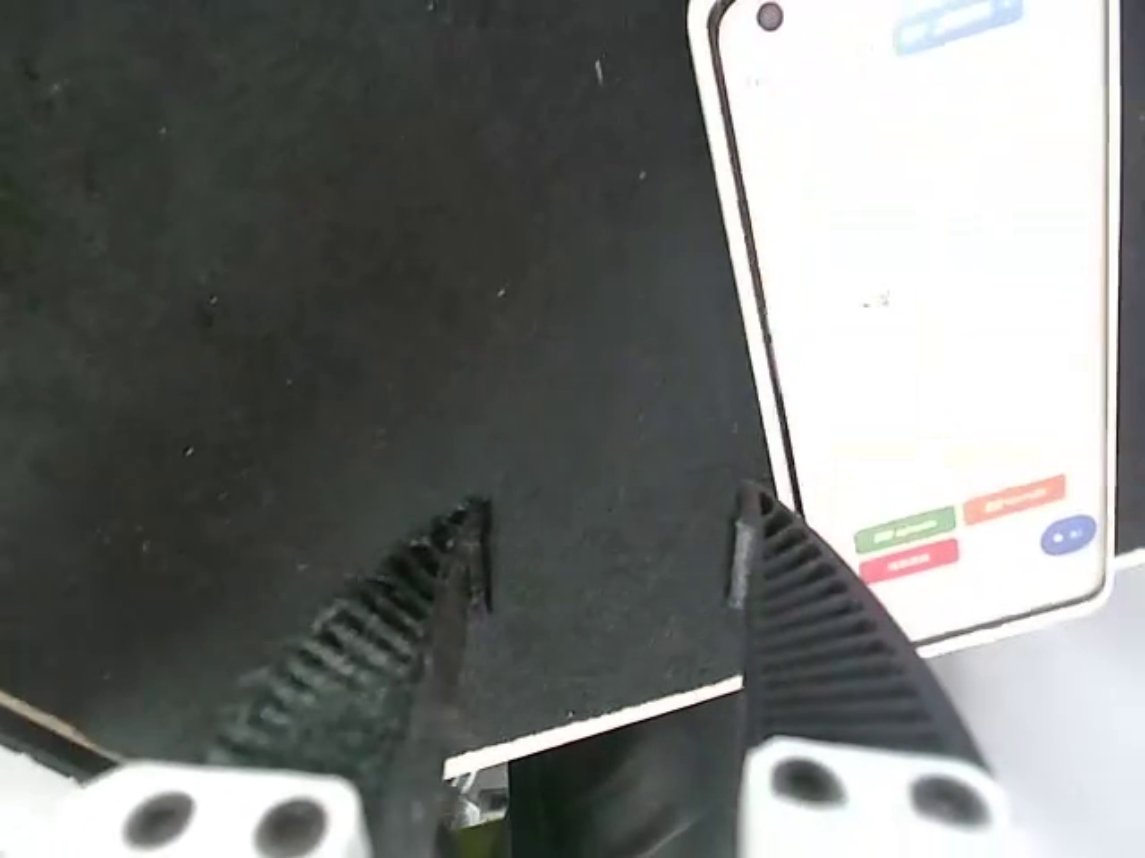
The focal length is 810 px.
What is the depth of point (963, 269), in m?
0.167
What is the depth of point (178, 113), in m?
0.149
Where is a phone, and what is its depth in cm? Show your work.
Position in the image: (913, 267)
Edge pixels: (748, 328), (1115, 328)
Size in pixels = 1115 - 748 = 367 px
True size: about 7.9 cm
Distance = focal length * true size / size in pixels = 810 * 7.9 / 367 = 17.4 cm
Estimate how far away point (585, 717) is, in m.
0.227
